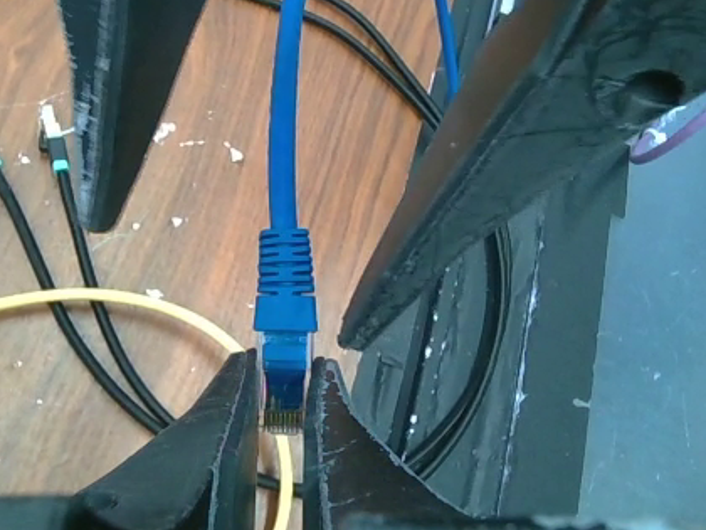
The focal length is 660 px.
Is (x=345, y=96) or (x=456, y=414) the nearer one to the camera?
(x=456, y=414)

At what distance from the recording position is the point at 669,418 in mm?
428

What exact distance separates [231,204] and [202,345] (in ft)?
0.289

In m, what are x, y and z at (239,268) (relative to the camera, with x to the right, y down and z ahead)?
(-0.066, 0.002, 0.378)

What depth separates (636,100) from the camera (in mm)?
87

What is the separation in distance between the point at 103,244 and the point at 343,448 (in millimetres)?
302

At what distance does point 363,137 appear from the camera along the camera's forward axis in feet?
1.438

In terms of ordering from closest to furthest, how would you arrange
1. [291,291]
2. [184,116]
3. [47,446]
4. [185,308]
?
[291,291] → [47,446] → [185,308] → [184,116]

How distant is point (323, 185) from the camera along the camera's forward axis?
1.362ft

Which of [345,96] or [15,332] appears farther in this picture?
[345,96]

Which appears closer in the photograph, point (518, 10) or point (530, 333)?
point (518, 10)

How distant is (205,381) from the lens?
0.350 m

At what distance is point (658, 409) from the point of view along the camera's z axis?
0.428 m

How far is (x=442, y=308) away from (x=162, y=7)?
0.320 metres

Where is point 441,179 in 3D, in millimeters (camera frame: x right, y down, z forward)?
(14, -14, 108)

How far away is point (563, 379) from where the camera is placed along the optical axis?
1.359 feet

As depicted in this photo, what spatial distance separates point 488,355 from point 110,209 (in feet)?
1.014

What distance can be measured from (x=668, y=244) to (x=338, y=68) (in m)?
0.267

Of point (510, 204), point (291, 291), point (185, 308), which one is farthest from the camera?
point (185, 308)

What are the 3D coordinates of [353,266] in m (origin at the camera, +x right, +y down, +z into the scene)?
(0.000, 0.001, 0.402)

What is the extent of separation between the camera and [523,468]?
38.5cm

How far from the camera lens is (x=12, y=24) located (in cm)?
38.6

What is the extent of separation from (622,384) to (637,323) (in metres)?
0.046
